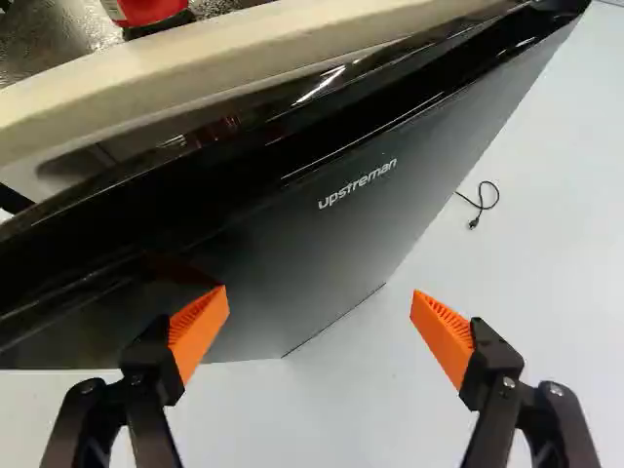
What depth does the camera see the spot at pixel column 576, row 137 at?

The spot at pixel column 576, row 137 appears at a camera distance of 1180 mm.

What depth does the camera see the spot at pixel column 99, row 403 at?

The spot at pixel column 99, row 403 appears at a camera distance of 96 mm.

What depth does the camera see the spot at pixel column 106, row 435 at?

The spot at pixel column 106, row 435 appears at a camera distance of 100 mm.

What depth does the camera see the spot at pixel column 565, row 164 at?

The spot at pixel column 565, row 164 appears at a camera distance of 1112 mm.

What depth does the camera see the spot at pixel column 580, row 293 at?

The spot at pixel column 580, row 293 appears at a camera distance of 862 mm.

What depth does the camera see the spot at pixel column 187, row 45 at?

The spot at pixel column 187, row 45 appears at a camera distance of 141 mm.

